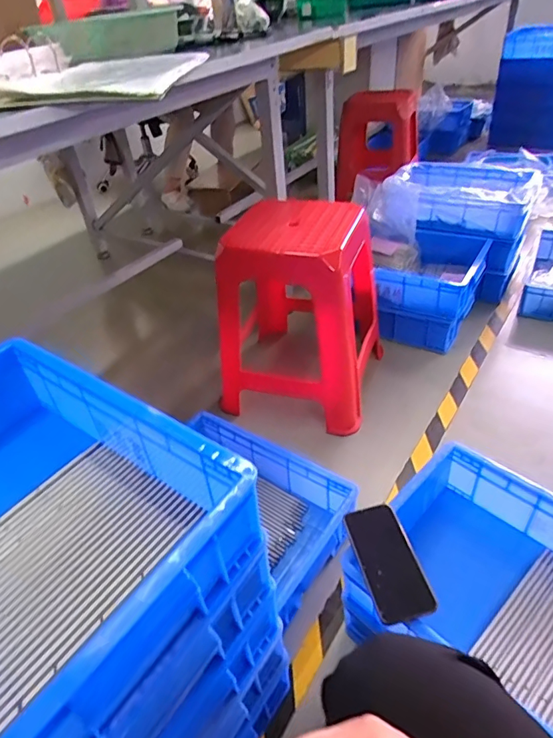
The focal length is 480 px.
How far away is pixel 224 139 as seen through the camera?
2.233 m

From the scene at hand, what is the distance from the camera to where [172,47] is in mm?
1007

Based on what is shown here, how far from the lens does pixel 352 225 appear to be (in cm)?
100.6

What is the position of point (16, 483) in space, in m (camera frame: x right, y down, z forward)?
(-0.338, 0.149, 0.626)

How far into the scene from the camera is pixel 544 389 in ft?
3.827

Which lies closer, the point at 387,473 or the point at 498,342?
the point at 387,473

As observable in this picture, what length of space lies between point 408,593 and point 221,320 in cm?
69.1

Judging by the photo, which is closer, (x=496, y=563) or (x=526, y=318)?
(x=496, y=563)

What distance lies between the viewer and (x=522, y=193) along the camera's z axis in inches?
49.95

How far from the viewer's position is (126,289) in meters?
1.929

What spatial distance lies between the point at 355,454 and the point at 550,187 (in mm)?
1387

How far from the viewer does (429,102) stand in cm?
229.8

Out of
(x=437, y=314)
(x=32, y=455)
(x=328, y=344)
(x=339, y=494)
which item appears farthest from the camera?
(x=437, y=314)

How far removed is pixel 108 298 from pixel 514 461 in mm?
1608

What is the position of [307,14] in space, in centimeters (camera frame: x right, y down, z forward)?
(8.5, -97.2, 131.9)

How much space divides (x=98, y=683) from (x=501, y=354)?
3.923 ft

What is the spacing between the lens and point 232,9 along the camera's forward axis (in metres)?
1.204

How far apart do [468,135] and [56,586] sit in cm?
277.8

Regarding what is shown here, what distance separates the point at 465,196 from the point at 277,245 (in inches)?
23.88

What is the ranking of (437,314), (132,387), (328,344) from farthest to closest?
(132,387) → (437,314) → (328,344)

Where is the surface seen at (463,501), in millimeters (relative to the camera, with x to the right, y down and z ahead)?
(324, 229, 832)

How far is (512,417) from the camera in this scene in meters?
1.111

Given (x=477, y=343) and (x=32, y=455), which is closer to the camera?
(x=32, y=455)
